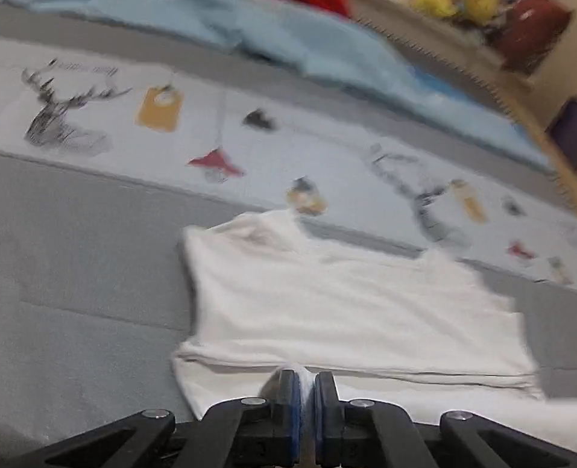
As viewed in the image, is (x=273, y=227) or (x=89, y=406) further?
(x=273, y=227)

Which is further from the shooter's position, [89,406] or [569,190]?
[569,190]

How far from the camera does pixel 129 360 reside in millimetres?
386

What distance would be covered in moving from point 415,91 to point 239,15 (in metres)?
0.484

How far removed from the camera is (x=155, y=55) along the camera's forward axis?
0.786 metres

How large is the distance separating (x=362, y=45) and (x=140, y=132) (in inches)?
23.76

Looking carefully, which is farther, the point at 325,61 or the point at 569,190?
the point at 569,190

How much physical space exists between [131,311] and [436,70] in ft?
4.466

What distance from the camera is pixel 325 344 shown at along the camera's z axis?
47.7 cm

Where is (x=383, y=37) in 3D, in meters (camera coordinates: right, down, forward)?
(0.318, -0.686, 1.433)

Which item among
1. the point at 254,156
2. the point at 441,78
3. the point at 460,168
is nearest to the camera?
the point at 254,156

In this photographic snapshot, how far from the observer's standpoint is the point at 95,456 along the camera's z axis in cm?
7.5

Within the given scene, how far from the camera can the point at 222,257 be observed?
1.617 ft

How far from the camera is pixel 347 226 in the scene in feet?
2.129

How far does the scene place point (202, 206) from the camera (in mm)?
561

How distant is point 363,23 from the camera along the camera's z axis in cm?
145.6

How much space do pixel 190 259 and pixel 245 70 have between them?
0.536m

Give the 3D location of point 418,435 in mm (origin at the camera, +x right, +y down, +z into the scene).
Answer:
(27, 42, 86)

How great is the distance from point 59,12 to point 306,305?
800mm

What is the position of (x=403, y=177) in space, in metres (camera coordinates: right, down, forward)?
(0.213, -0.108, 0.822)

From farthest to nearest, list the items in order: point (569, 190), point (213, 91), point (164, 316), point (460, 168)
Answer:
point (569, 190), point (460, 168), point (213, 91), point (164, 316)

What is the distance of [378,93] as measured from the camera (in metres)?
1.001
